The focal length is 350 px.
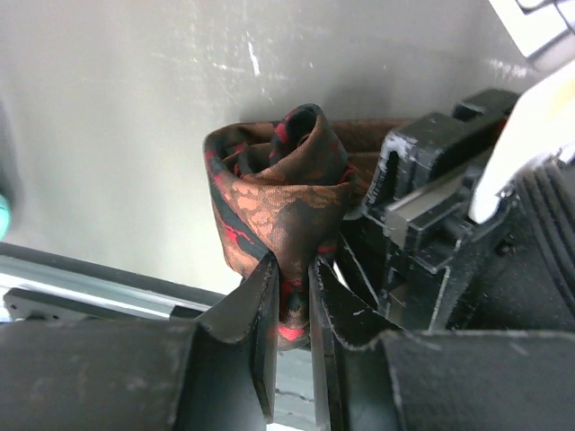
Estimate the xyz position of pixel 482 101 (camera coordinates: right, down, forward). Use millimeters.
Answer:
(59, -35, 108)

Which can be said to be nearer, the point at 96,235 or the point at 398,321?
the point at 398,321

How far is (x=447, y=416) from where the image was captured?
29mm

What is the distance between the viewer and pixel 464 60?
15.6cm

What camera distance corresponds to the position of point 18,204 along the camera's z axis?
253 mm

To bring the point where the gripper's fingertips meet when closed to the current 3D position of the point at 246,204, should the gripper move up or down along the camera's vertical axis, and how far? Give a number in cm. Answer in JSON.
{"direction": "up", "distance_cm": 2.3}

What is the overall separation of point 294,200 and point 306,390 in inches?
9.67

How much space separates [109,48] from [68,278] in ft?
0.69

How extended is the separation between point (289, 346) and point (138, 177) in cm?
14.5

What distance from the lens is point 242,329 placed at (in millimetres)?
72

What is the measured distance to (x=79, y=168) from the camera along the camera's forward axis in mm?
226

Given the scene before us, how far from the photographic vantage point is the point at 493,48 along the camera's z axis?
15.1 cm

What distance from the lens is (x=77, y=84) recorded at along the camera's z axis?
19.5 centimetres

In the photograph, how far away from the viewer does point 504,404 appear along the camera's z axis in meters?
0.03

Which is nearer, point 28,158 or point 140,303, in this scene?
point 28,158

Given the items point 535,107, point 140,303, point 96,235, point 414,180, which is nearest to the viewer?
point 535,107

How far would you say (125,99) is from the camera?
195 millimetres

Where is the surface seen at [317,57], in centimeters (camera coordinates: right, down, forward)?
(1.2, -7.6, 16.6)

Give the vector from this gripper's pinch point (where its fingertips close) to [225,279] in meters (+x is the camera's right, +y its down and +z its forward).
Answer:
(-0.049, 0.027, 0.107)

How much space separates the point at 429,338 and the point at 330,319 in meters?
0.05

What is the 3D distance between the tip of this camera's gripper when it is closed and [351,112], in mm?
82

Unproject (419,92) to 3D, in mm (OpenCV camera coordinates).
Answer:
(61, -59, 166)

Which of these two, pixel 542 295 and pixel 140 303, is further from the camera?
pixel 140 303

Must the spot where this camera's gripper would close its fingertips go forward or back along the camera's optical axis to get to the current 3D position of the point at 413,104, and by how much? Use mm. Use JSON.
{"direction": "forward", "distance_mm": 20}

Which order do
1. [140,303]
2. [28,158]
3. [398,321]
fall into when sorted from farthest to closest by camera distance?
1. [140,303]
2. [28,158]
3. [398,321]

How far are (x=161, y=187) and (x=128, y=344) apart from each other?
0.667 ft
